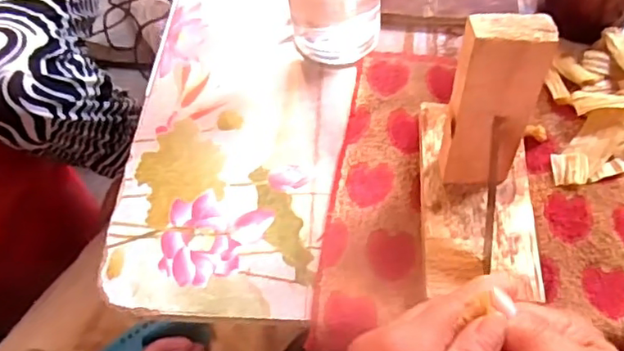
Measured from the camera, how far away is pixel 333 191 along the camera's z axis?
0.400 metres

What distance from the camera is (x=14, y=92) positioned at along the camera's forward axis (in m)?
0.563

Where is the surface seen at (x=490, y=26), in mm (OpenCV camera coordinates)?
(89, -74, 285)

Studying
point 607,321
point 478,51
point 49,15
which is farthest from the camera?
point 49,15

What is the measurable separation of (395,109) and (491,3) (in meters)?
0.129

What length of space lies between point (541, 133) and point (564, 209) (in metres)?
0.059

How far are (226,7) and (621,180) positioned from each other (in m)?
0.341

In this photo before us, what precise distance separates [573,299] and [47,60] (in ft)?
1.704

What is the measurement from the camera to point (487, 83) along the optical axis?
304 mm

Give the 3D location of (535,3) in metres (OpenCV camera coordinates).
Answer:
(0.193, -0.147, 0.488)

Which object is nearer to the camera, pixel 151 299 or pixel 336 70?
pixel 151 299

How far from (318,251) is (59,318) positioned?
0.387 meters

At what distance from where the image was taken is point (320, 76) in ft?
1.514

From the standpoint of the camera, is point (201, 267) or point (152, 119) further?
point (152, 119)

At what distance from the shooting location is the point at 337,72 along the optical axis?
460 millimetres

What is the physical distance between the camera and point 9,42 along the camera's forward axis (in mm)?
569

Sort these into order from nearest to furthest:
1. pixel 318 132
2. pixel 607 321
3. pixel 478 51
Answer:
pixel 478 51, pixel 607 321, pixel 318 132

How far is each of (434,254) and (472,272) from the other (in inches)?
0.99

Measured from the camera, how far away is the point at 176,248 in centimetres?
38.9

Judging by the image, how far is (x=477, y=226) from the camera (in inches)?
13.98

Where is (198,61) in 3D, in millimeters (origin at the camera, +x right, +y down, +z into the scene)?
(-87, -89, 475)

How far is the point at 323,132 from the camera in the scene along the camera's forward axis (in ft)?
1.400

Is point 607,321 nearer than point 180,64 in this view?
Yes
